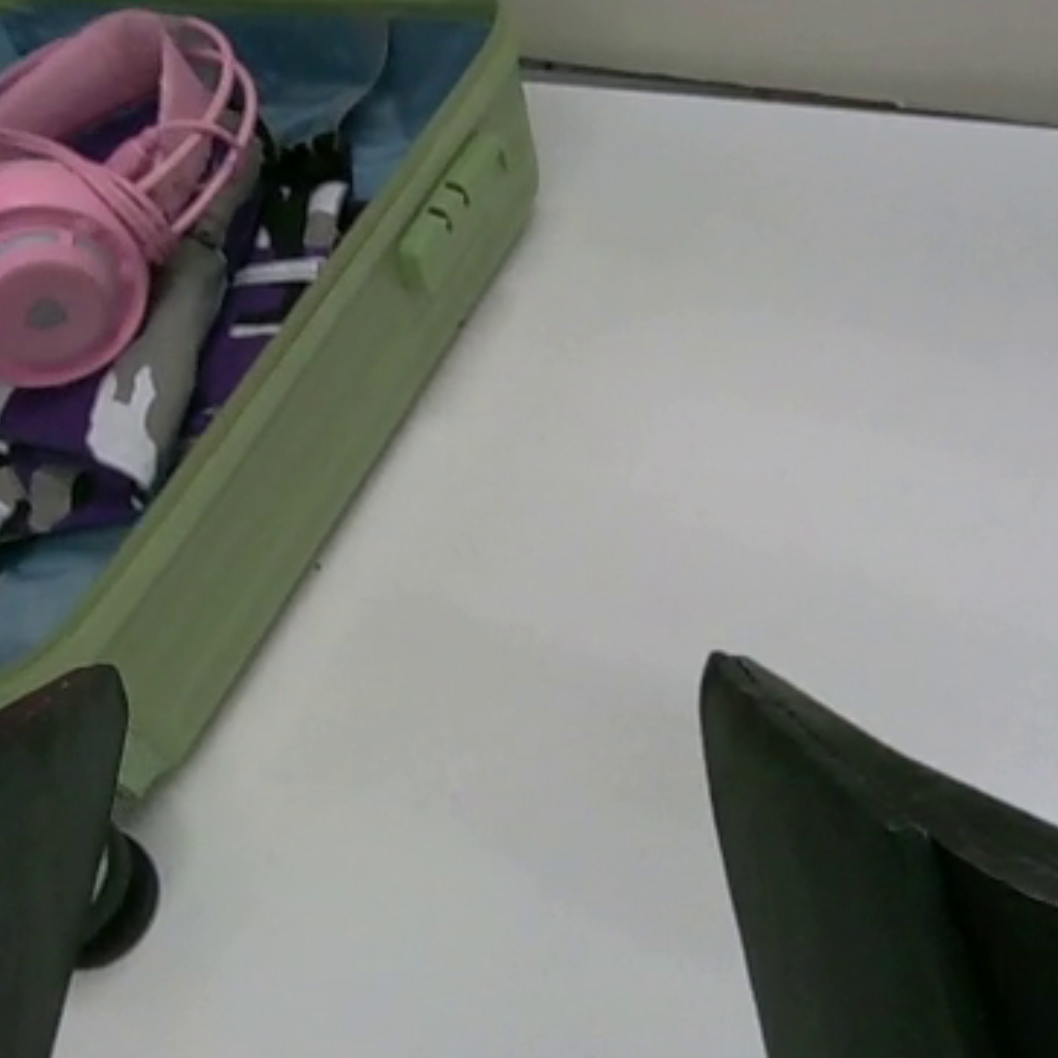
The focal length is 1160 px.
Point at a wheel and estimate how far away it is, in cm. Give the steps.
Position in the image: (126, 899)
Opposite edges: (108, 963), (138, 847)
Size in the image = √((138 − 108)² + (963 − 847)²) = 120 px
Actual size ≈ 4.7 cm
Depth = focal length × actual size / size in the image = 1160 × 4.7 / 120 = 45.4 cm
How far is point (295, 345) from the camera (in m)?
0.448
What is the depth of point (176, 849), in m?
0.468
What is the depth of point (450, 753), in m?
0.460
